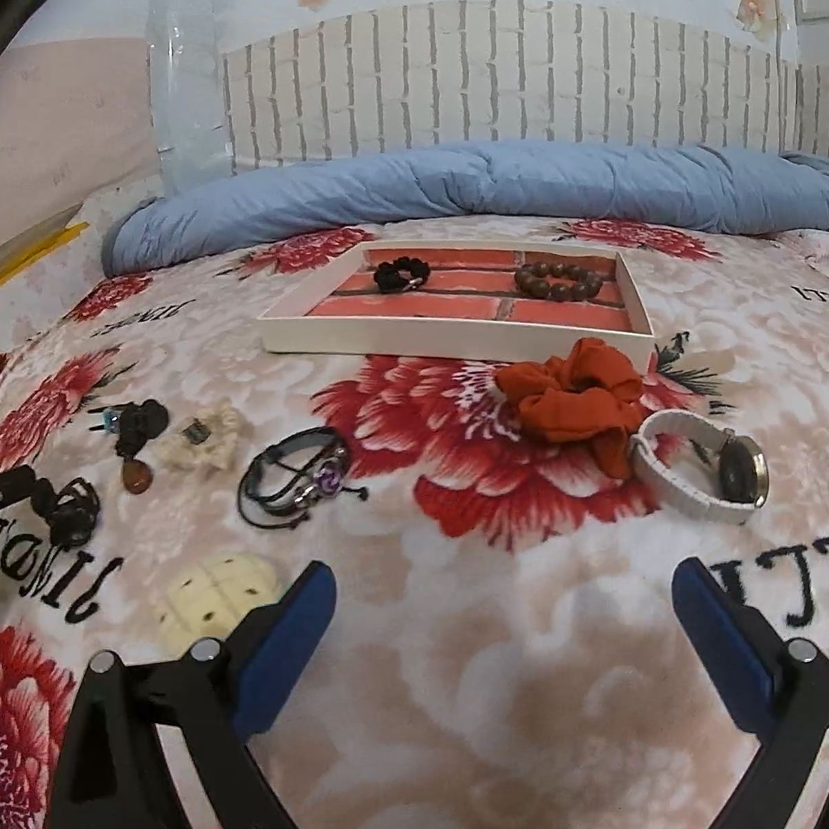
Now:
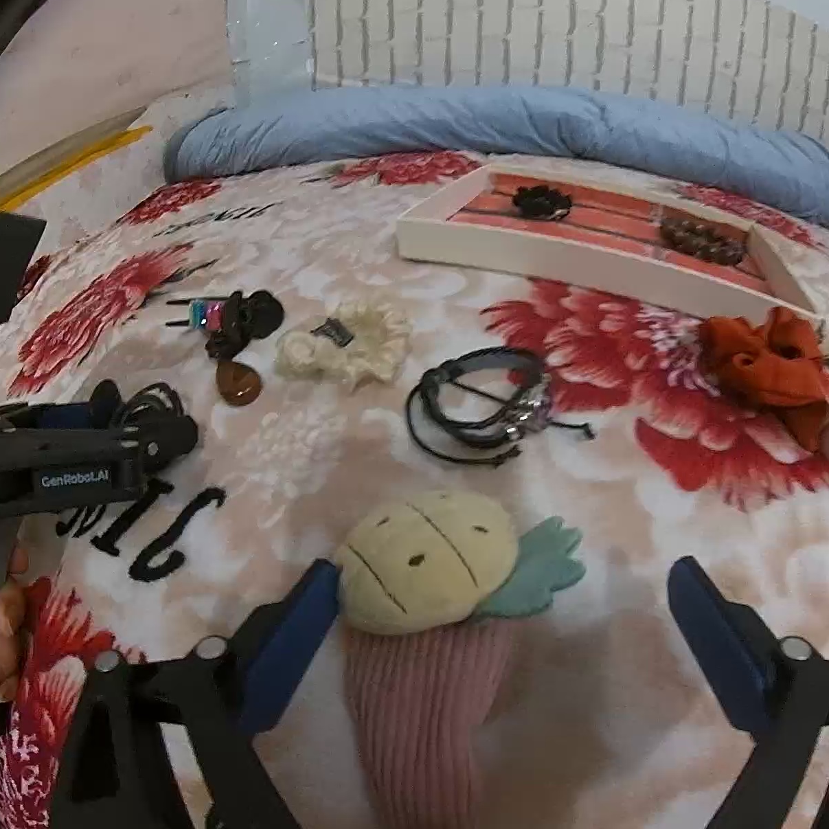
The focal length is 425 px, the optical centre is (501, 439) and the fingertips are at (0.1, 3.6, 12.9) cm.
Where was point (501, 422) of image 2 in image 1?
[291, 494]
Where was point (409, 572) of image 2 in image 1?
[203, 626]
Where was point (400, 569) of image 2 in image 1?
[198, 622]
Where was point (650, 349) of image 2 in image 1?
[453, 407]
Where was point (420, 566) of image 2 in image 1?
[210, 621]
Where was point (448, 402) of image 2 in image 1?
[270, 480]
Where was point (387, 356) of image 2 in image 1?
[221, 449]
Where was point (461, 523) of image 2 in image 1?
[238, 586]
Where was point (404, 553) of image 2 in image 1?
[201, 611]
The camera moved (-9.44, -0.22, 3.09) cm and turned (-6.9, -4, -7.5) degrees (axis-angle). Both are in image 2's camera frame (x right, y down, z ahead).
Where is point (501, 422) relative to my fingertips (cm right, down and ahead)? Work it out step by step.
Same point in image 1: (291, 494)
Lens distortion: too large to triangulate
Estimated depth ≈ 17.6 cm
Right of the camera = (x - centre x) · depth / focal length = (501 - 501) · 17.6 / 425 = 0.0 cm
Down from the camera = (y - centre y) · depth / focal length = (422 - 439) · 17.6 / 425 = -0.7 cm
From the fingertips = (right, down, depth) - fingertips = (0.0, -0.7, 17.6) - (0.1, 3.6, 12.9) = (-0.1, -4.3, 4.7) cm
If I closed now, would that point be between the fingertips? no
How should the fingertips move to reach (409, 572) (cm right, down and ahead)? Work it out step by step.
Same point in image 1: (203, 626)
Lens distortion: too large to triangulate
Estimated depth ≈ 11.0 cm
Right of the camera ≈ -2.5 cm
Down from the camera ≈ 3.6 cm
From the fingertips = (right, down, depth) - fingertips = (-2.5, 3.6, 11.0) - (0.1, 3.6, 12.9) = (-2.6, 0.0, -1.9) cm
If I closed now, would that point be between the fingertips? maybe
